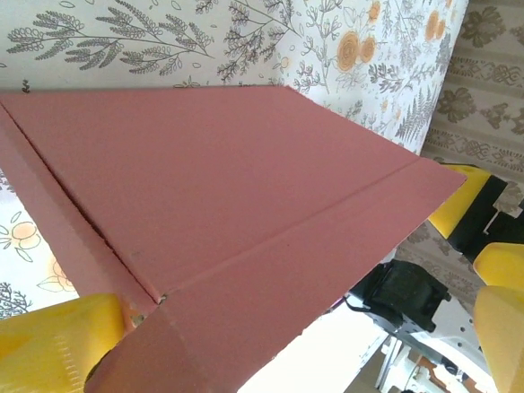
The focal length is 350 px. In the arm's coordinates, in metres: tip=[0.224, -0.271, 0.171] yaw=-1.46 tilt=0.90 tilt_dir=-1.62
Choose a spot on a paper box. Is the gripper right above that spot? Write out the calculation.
Paper box: pixel (234, 206)
Going straight down, the gripper lands at: (250, 275)
Gap right in the image: about 0.020 m (measured in the arm's xy plane; from this camera angle, the point appears left of the landing spot)
Gap up in the image: about 0.001 m
Image right, in the arm's axes = (cos(yaw), sin(yaw)) = (cos(-1.46), sin(-1.46)) = (0.111, -0.994)
Image up, in the arm's axes = (-sin(yaw), cos(yaw)) = (0.994, 0.111)
Move = gap right * image right + gap up * image up = 0.020 * (0.111, -0.994) + 0.001 * (0.994, 0.111) = (0.003, -0.020) m
Target = tip + move = (0.224, -0.271) + (0.003, -0.020) = (0.227, -0.291) m
Length of the move = sqrt(0.003^2 + (-0.020)^2) = 0.02022 m
Lined up (within 0.02 m)? 0.02022 >= 0.02, so no
